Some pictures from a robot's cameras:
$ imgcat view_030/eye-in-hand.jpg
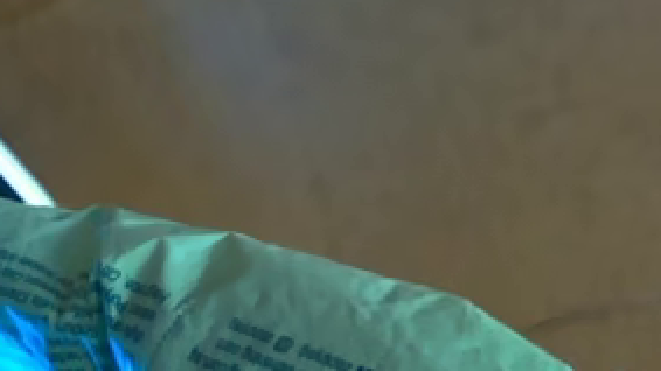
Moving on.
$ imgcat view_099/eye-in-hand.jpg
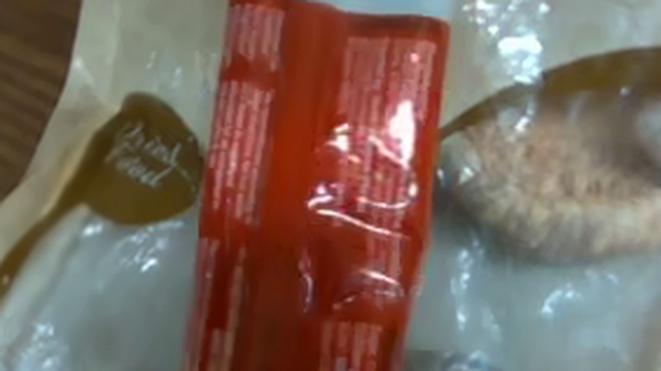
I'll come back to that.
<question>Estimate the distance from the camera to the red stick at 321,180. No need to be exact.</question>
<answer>Maybe 9 cm.</answer>
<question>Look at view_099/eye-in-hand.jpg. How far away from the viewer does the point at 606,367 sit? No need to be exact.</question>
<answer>The point at 606,367 sits about 10 cm away.</answer>
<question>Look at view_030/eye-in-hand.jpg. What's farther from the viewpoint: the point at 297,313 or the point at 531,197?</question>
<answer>I'd go with the point at 531,197.</answer>
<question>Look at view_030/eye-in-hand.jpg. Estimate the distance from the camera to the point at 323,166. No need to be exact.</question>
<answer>The camera is 22 cm from the point at 323,166.</answer>
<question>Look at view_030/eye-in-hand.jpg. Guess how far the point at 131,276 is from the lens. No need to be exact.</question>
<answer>That's 9 cm.</answer>
